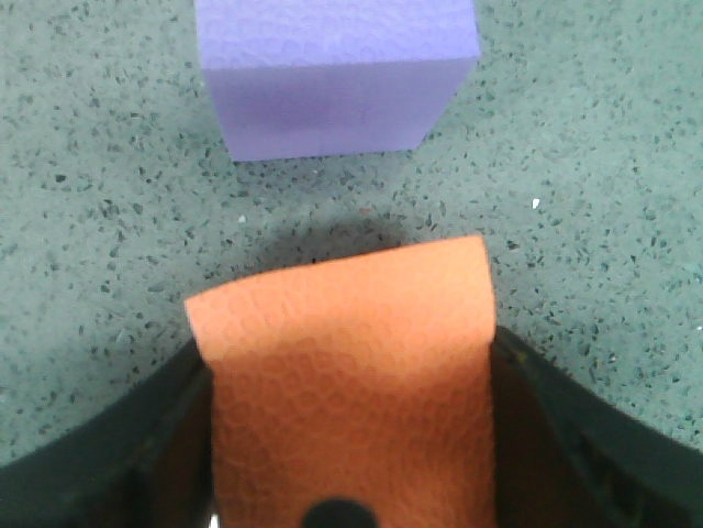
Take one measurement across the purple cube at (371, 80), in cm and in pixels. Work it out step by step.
Actual size ≈ 5.9 cm
Endpoints: (207, 80), (462, 80)
Apparent size = 462 − 207 = 255 px
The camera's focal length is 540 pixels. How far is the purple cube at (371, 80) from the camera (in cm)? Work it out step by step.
Distance = focal length × actual size ÷ apparent size = 540 × 5.9 ÷ 255 = 12.5 cm
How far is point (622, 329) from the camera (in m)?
0.173
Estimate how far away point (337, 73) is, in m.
0.118
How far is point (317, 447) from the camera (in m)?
0.097
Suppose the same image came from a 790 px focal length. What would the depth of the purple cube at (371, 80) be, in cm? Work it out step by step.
Distance = focal length × actual size ÷ apparent size = 790 × 5.9 ÷ 255 = 18.3 cm
